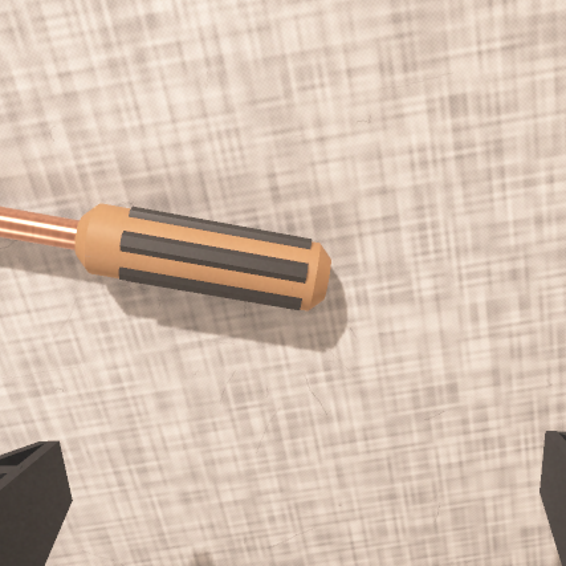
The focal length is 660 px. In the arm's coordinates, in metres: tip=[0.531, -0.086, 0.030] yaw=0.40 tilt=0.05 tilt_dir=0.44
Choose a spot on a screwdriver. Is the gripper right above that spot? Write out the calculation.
Screwdriver: pixel (159, 249)
Where the gripper would land: (307, 340)
Gap right in the picture ≈ -0.028 m
Gap up in the picture ≈ 0.028 m
Picture right, in the arm's axes = (cos(yaw), sin(yaw)) = (cos(0.40), sin(0.40)) = (0.921, 0.389)
Picture up, in the arm's axes = (-sin(yaw), cos(yaw)) = (-0.389, 0.921)
Move = gap right × picture right + gap up × picture up = -0.028 × (0.921, 0.389) + 0.028 × (-0.389, 0.921) = (-0.037, 0.015) m
Goal = tip + move = (0.531, -0.086) + (-0.037, 0.015) = (0.494, -0.071) m
Length of the move = √((-0.037)² + 0.015²) = 0.040 m
Lined up (within 0.02 m)? 0.040 ≥ 0.02, so no
